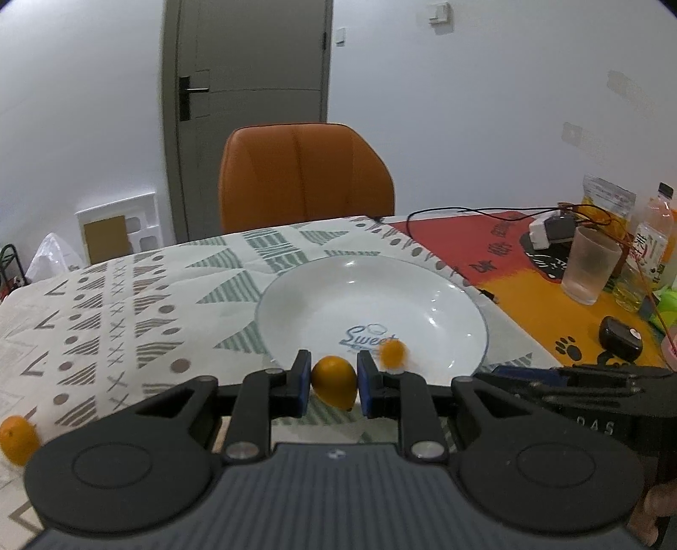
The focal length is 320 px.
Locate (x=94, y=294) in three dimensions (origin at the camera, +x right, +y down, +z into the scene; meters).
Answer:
(-0.320, 0.023, 0.324)

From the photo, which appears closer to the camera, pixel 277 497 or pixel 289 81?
pixel 277 497

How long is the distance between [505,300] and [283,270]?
0.955 feet

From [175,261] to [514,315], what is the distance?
0.458 m

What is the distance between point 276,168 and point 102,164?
114.4cm

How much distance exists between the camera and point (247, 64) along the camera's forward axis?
50.91 inches

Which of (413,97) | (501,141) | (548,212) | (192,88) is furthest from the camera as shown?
(192,88)

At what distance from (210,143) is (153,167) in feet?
1.032

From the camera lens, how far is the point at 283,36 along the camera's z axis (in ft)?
4.238

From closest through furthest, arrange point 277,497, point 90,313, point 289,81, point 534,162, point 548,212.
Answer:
1. point 277,497
2. point 90,313
3. point 548,212
4. point 534,162
5. point 289,81

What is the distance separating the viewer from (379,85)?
1193 mm

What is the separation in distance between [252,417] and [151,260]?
0.418 m

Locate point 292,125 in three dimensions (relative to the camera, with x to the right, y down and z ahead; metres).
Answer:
(-0.121, -0.400, 0.774)

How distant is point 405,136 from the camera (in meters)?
1.154

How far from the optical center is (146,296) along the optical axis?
0.326 m

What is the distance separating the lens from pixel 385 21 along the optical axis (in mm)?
1017

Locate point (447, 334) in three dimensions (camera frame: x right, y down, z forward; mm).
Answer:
(105, 57, 288)

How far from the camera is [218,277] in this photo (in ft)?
1.217

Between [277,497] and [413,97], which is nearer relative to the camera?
[277,497]

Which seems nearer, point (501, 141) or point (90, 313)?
point (90, 313)

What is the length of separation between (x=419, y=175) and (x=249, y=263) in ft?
3.061

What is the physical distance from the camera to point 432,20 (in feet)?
2.628

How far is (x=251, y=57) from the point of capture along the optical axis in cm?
128.1
